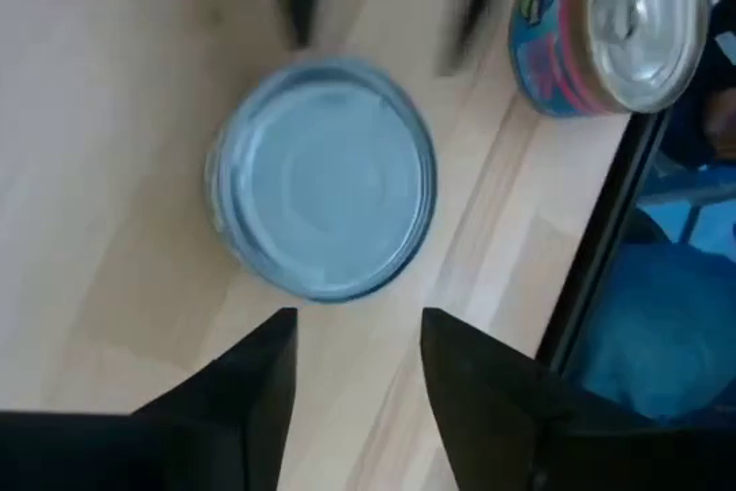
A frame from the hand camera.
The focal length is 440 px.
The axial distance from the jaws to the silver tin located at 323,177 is 4 cm.
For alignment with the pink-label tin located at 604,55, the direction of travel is right.
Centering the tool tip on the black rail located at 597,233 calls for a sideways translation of 16 cm right.
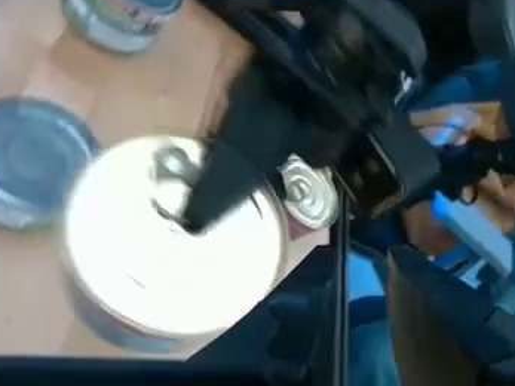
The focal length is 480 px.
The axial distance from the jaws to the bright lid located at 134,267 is 6 cm.
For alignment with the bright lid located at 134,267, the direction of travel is left.
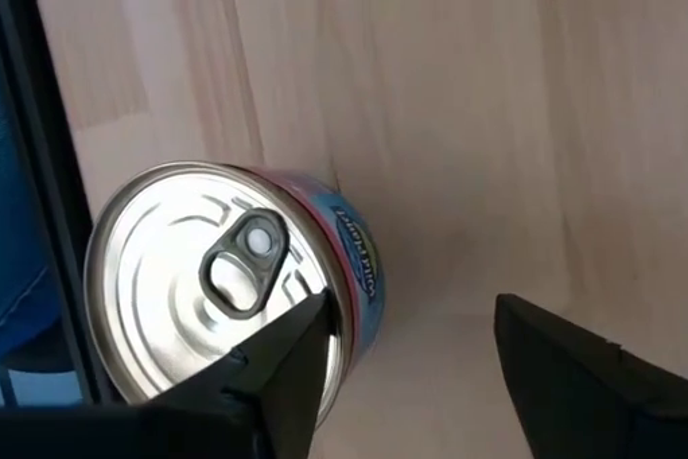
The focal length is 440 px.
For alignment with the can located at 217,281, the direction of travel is left.
